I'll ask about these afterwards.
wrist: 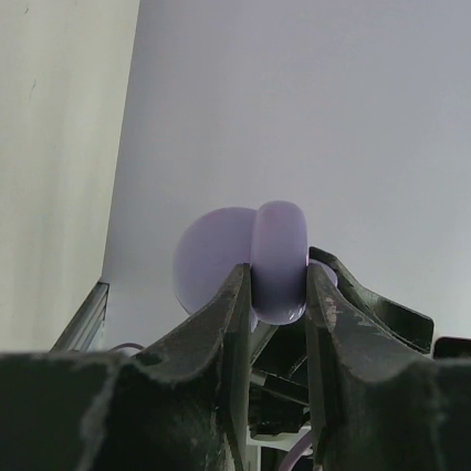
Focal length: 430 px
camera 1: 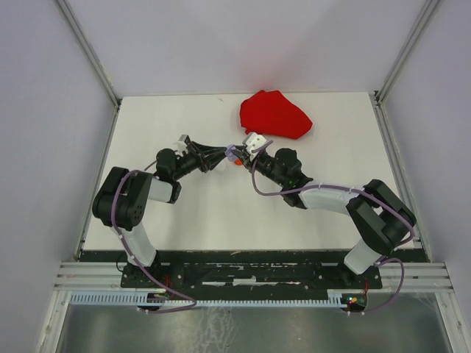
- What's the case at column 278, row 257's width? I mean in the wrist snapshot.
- 1.9 centimetres
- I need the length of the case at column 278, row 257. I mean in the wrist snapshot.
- 4.2 centimetres
